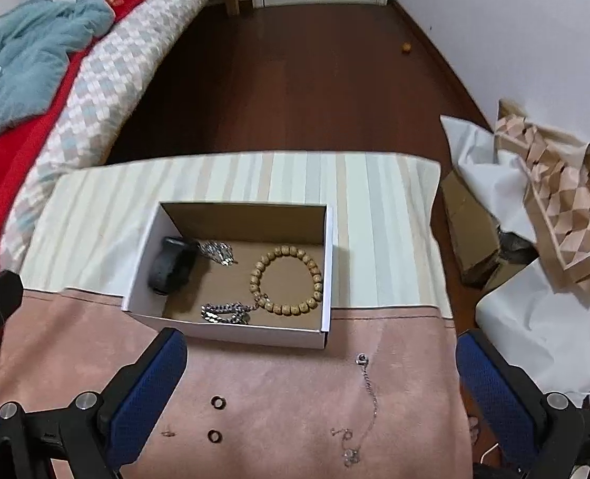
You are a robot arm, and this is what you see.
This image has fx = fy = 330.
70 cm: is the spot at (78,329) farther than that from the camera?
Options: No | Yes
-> No
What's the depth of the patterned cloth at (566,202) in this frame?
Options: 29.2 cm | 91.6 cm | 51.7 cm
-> 51.7 cm
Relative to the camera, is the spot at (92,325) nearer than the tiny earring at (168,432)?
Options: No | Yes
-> No
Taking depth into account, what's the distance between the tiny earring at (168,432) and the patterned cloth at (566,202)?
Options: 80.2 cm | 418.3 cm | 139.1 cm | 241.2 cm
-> 80.2 cm
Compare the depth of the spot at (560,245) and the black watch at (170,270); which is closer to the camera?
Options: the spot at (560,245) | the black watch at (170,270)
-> the black watch at (170,270)
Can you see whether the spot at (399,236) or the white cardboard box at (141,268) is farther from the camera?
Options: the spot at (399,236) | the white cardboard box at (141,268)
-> the spot at (399,236)
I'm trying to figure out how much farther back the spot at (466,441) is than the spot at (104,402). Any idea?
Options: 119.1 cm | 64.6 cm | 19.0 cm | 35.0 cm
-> 19.0 cm
